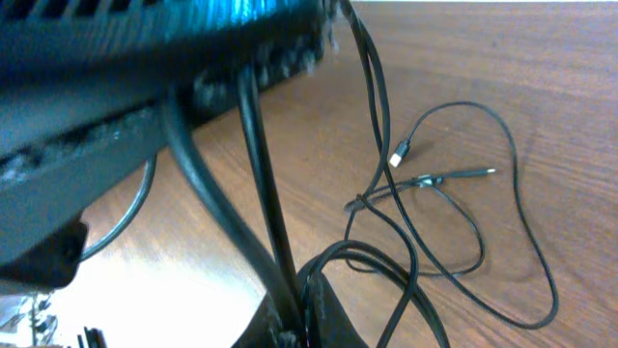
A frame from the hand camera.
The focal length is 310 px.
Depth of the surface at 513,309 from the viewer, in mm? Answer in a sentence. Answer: The distance from the camera to the surface at 513,309 is 256 mm.
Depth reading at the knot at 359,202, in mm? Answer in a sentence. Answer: The camera sees the knot at 359,202 at a depth of 378 mm.
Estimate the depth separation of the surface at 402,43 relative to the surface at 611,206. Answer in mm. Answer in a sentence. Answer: How much farther the surface at 402,43 is than the surface at 611,206 from the camera: 237 mm.
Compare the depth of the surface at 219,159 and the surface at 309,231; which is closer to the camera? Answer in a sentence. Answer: In the depth comparison of the surface at 219,159 and the surface at 309,231, the closer one is the surface at 309,231.
